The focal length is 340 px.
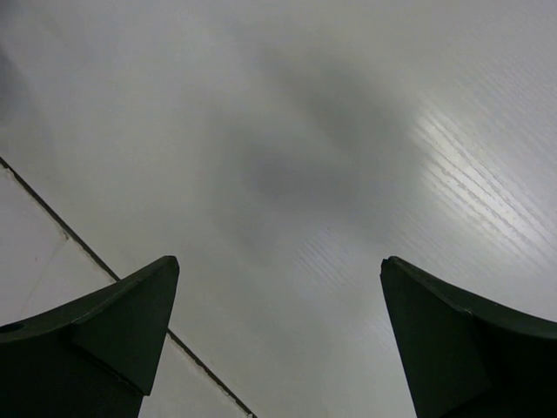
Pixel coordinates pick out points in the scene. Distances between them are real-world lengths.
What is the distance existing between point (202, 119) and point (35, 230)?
9.35 inches

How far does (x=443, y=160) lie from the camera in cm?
24.4

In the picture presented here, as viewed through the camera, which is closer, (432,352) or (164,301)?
(432,352)

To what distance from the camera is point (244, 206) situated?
0.971 ft

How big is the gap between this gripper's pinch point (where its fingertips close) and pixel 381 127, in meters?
0.151

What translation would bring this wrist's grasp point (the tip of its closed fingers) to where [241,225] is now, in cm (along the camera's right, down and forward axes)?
(-3.5, -1.0, 15.3)

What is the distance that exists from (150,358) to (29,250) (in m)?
0.353

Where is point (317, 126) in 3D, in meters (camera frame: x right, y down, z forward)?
(0.025, -0.067, 0.263)

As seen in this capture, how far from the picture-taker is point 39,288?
0.387 m

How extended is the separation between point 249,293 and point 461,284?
17.8 centimetres

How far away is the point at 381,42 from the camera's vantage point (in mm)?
238

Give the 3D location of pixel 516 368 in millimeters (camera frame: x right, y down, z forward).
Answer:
(44, 30, 64)

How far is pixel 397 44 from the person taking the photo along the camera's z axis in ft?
0.772

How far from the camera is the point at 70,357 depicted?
0.073 metres

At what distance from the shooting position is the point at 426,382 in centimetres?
10.5

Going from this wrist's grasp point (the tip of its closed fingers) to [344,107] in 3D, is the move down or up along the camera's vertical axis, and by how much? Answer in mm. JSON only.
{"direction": "up", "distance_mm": 100}

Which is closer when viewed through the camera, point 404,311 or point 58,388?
point 58,388

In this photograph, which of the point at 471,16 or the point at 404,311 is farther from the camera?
the point at 471,16

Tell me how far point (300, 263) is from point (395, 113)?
14.1 centimetres

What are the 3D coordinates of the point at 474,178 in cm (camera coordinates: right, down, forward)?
(13.4, -2.4, 24.1)

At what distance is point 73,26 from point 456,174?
348 millimetres

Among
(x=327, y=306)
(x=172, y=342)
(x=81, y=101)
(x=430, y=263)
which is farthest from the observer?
(x=172, y=342)

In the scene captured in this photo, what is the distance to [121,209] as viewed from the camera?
33.5 cm

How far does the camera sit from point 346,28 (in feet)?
0.794

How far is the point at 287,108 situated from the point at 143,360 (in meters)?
0.208

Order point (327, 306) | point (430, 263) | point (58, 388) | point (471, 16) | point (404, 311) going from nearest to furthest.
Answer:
point (58, 388)
point (404, 311)
point (471, 16)
point (430, 263)
point (327, 306)

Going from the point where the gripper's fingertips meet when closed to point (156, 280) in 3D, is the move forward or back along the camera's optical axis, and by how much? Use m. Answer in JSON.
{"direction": "back", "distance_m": 0.026}
